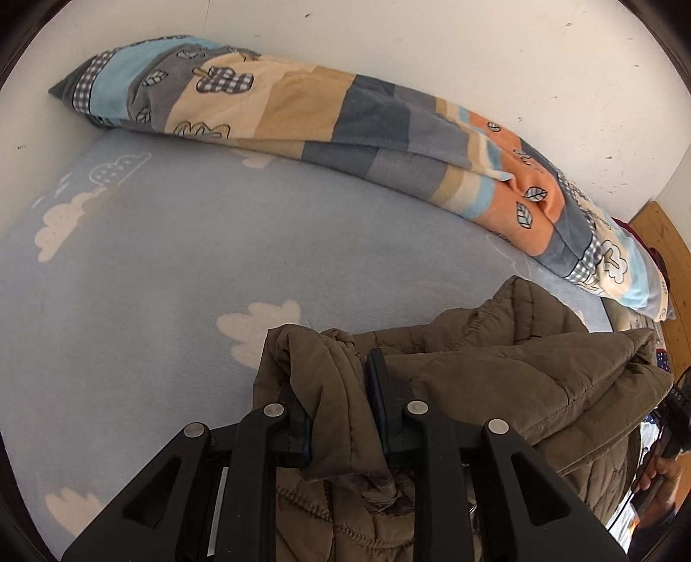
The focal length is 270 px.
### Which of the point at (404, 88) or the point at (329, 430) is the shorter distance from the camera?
point at (329, 430)

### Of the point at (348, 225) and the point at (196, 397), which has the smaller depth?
point at (196, 397)

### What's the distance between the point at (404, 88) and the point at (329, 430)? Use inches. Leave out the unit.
30.3

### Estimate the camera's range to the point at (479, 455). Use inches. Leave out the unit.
2.4

